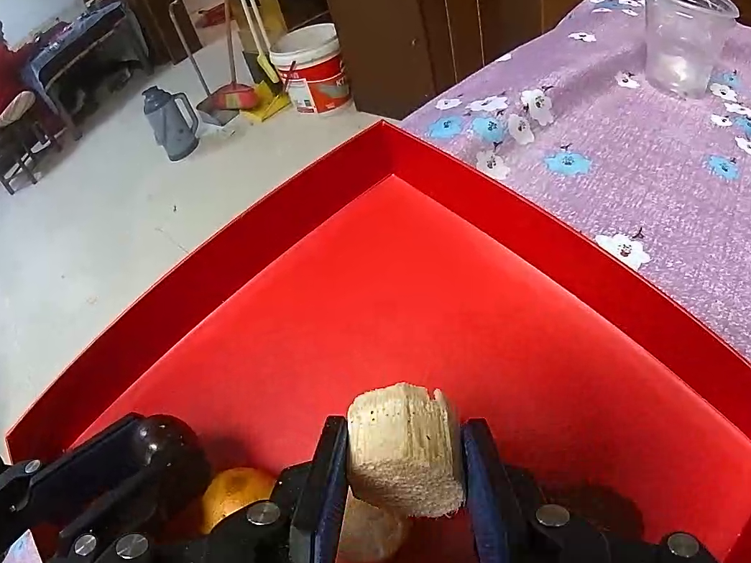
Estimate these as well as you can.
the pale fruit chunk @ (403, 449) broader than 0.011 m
Yes
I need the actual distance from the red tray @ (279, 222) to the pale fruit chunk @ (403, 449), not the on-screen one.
Around 0.127 m, point to point.
